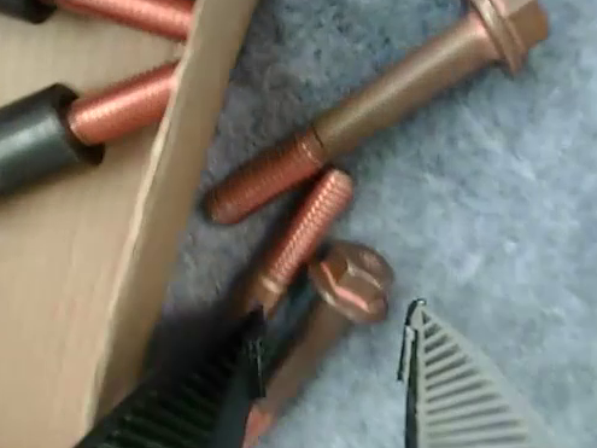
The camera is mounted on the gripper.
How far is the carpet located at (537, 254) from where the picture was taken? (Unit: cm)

12.5

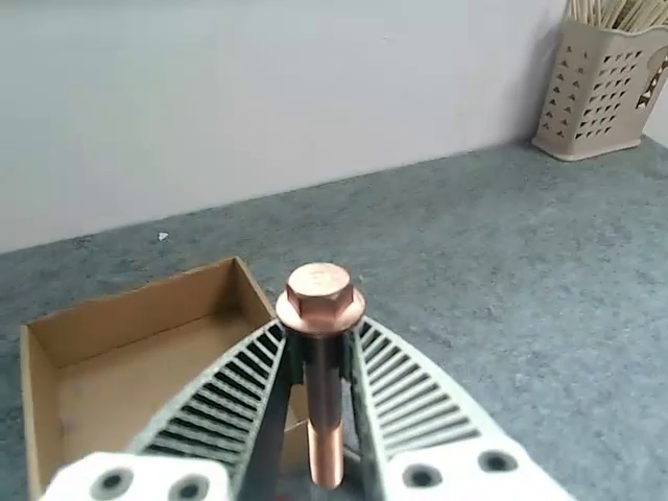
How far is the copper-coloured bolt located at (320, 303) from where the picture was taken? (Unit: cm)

11.5

